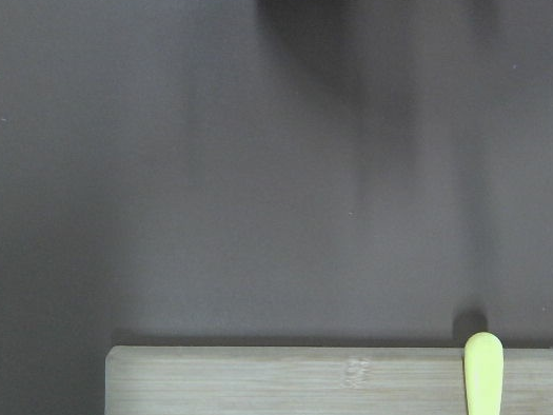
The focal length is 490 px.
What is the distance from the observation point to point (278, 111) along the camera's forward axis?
289mm

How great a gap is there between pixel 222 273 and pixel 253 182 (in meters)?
0.06

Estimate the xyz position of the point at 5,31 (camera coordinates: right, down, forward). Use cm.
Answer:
(-15.6, -10.2, 27.4)

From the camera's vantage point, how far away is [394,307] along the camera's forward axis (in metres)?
0.30

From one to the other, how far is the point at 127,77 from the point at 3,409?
8.34 inches

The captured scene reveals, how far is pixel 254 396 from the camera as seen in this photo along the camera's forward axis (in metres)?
0.28

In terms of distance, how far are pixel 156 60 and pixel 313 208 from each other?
0.13 metres

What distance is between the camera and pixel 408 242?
0.30m

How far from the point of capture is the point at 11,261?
0.28 metres

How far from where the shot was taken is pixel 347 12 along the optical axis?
28.9 centimetres

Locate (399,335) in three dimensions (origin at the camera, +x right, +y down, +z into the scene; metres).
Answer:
(0.076, 0.079, 0.304)

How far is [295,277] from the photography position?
29.7cm

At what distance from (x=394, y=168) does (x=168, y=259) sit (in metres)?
0.15

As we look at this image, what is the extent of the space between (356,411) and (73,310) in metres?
0.18

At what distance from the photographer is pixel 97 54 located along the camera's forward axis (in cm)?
27.9

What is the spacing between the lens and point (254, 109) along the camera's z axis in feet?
0.95

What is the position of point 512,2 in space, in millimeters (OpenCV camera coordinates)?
(142, -124, 297)

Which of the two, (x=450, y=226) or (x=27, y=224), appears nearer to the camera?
(x=27, y=224)

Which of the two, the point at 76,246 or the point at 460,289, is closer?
the point at 76,246

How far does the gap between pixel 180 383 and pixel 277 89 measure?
18.1 cm
